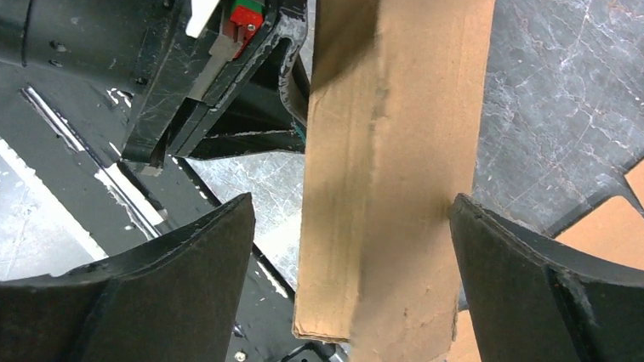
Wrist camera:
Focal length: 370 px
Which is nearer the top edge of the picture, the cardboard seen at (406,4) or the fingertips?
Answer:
The cardboard seen at (406,4).
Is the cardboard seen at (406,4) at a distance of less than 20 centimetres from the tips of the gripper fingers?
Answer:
Yes.
